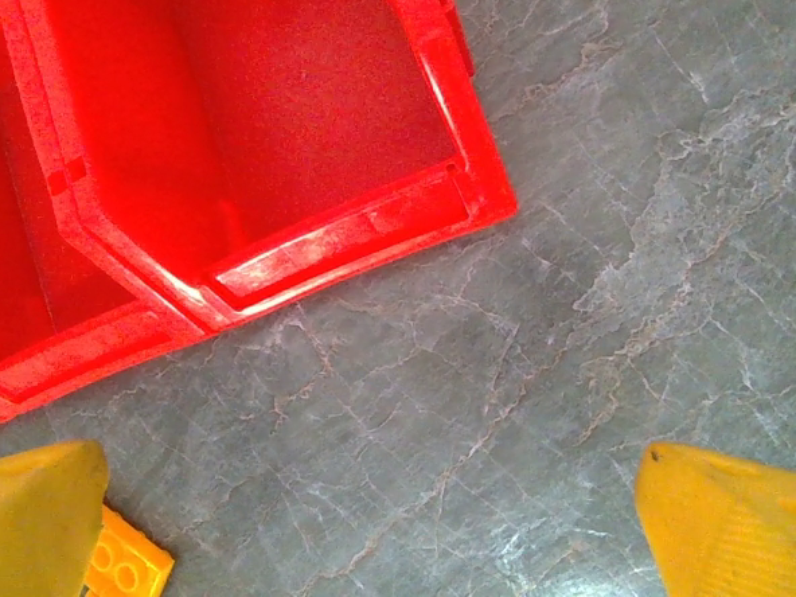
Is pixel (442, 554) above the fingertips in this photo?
No.
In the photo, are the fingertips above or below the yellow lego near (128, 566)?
Above.
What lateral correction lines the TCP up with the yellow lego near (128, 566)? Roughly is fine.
Left 11 cm.
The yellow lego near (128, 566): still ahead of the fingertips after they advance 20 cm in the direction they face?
No.
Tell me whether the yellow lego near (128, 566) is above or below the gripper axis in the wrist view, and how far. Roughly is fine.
Down 15 cm.
